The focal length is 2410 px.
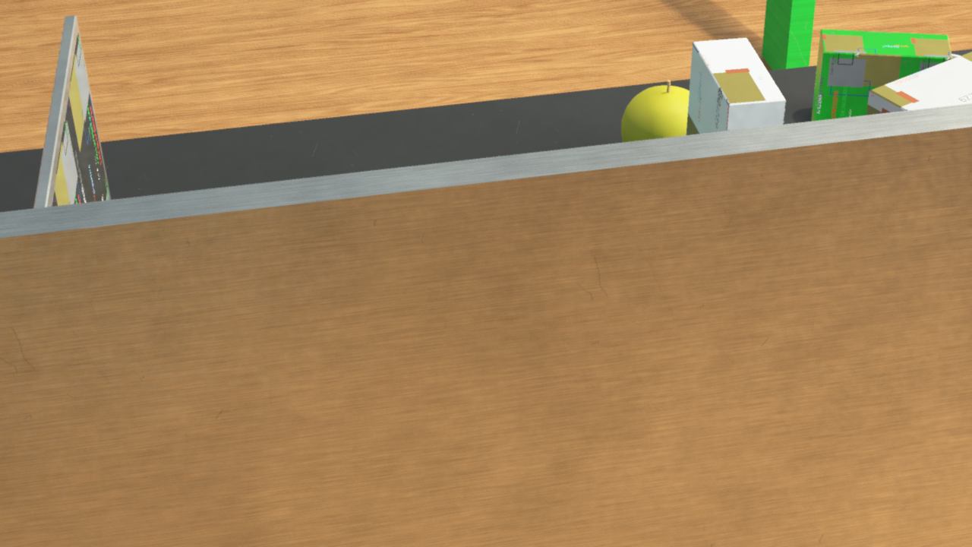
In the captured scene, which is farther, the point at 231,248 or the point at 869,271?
the point at 869,271

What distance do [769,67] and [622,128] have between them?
155.6cm

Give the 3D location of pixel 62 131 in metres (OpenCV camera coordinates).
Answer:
(-0.268, -0.090, 1.526)

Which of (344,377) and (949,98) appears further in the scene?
(949,98)

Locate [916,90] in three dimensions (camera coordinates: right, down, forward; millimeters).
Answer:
(260, -111, 1458)

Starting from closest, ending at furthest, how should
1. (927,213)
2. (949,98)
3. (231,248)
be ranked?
(231,248), (927,213), (949,98)

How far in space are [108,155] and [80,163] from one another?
34.0cm

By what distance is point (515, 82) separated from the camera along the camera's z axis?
336.9 centimetres

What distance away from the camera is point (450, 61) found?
341.8cm

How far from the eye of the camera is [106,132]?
3231 millimetres

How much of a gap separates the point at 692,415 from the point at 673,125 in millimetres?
786

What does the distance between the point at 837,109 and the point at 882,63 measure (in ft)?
0.16

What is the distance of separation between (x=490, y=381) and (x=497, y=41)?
2434 mm

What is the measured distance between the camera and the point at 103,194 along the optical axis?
1684mm

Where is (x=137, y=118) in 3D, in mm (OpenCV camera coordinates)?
(-472, -209, 3264)

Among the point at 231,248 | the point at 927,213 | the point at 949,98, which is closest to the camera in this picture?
the point at 231,248

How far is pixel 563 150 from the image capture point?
103.7cm

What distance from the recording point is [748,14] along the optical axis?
3.56 meters

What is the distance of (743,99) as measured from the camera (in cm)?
163.9

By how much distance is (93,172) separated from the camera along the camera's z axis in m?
1.64

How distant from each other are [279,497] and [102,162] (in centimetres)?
66.7

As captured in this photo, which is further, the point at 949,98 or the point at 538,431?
the point at 949,98

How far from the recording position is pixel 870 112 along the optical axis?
1464 mm
